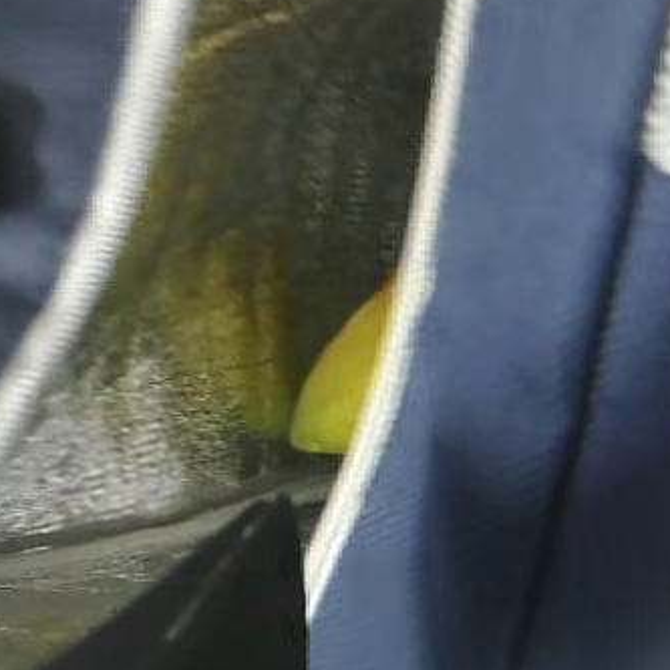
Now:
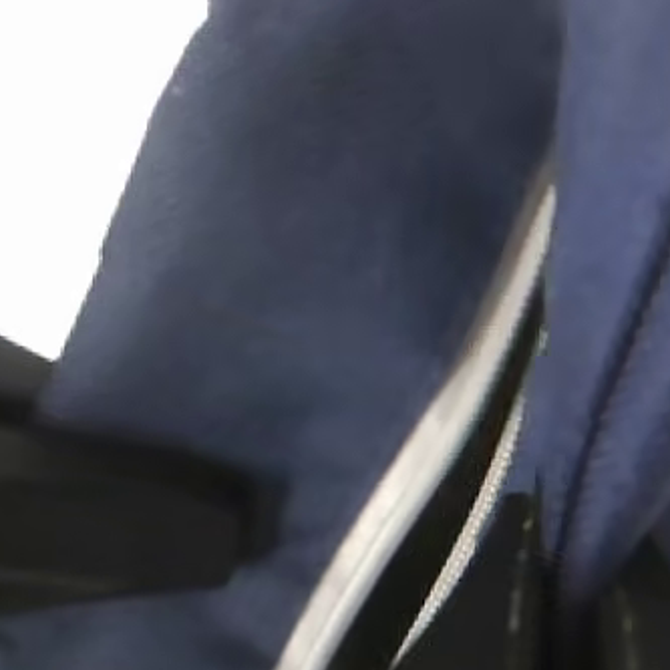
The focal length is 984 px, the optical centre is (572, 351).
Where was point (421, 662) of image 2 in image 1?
on the gripper
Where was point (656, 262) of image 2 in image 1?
moved
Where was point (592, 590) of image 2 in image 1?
on the gripper
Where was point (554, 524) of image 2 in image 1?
on the gripper
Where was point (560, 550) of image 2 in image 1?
on the gripper
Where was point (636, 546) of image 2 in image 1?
on the gripper
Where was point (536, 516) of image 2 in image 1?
on the gripper
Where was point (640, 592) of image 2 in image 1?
on the gripper
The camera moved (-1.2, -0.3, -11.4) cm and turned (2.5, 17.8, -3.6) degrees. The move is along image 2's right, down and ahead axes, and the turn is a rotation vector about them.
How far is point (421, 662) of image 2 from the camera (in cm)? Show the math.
Match in image 1: it moves with the camera, so can't triangulate
Depth by eye ≈ 8.1 cm
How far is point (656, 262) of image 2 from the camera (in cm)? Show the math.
Match in image 1: it moved, so can't triangulate
Depth by eye ≈ 9.1 cm
